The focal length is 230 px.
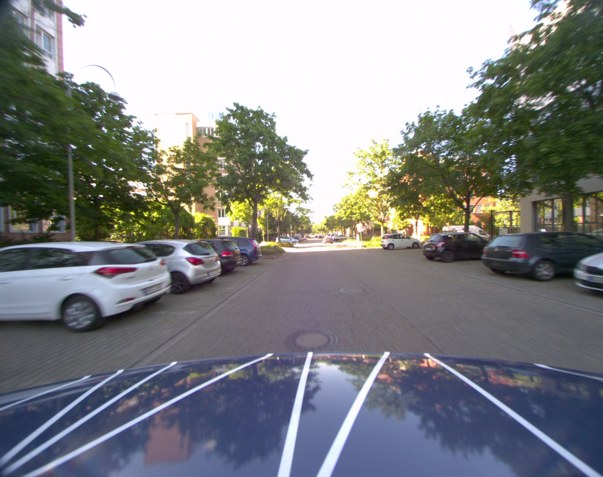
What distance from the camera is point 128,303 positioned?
13.5ft

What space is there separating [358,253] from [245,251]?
1183cm

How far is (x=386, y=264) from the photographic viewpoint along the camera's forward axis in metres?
12.6

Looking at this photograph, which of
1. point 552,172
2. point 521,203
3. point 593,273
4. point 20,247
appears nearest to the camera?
point 593,273

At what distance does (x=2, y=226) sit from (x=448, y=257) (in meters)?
28.0

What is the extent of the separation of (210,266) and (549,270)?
9.91 meters

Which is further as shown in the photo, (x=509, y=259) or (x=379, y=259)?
(x=379, y=259)

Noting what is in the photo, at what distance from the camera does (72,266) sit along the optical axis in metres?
4.72

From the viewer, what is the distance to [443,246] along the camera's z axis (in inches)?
427

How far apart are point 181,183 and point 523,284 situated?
54.6 ft

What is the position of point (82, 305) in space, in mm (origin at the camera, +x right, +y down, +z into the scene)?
(-3508, 1074, 3784)

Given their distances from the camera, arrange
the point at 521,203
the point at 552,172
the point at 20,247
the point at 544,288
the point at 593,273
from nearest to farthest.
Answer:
the point at 593,273 < the point at 544,288 < the point at 552,172 < the point at 20,247 < the point at 521,203

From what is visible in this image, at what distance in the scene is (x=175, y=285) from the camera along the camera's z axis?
622 cm

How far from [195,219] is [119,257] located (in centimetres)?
3091

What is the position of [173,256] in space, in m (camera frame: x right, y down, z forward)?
(-3.51, 0.49, 6.38)

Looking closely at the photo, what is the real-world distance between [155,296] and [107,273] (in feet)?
3.31

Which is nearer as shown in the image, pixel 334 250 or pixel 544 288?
pixel 544 288

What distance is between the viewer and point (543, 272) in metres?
6.24

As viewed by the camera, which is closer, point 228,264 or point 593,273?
point 593,273

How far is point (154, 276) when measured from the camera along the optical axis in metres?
4.86

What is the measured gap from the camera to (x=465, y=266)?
415 inches

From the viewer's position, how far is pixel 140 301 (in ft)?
14.4

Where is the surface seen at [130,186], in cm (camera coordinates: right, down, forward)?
(-1194, -361, 1637)
